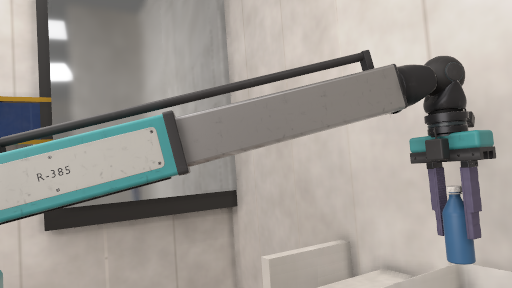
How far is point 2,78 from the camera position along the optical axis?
4.754ft

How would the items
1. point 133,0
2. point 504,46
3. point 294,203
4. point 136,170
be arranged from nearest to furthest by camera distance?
point 136,170, point 504,46, point 294,203, point 133,0

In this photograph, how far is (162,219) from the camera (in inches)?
67.13

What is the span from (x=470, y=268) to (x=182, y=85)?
1349mm

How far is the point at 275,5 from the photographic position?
4.885 ft

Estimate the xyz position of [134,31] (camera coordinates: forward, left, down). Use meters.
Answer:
(1.650, 0.533, -0.494)

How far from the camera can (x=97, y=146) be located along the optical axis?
528 mm

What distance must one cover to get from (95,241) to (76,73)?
69.3 cm

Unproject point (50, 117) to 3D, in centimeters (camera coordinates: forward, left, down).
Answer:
(146.4, 80.0, -10.3)

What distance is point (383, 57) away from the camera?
1.037 meters

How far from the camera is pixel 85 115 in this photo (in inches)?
59.82

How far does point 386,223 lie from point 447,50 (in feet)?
1.570

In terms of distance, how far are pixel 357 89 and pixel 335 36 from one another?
65.7cm

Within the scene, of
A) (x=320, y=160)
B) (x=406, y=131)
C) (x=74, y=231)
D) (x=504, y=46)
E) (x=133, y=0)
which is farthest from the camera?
(x=133, y=0)

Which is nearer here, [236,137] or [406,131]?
[236,137]

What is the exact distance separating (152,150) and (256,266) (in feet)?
4.200

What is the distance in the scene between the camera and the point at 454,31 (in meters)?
0.860

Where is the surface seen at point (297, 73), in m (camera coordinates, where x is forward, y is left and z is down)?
(0.621, -0.069, -0.116)

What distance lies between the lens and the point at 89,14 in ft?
5.127

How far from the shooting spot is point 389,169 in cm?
103.2

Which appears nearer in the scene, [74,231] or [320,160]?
[320,160]

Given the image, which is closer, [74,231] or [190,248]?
[74,231]

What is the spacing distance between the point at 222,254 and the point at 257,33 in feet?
3.450
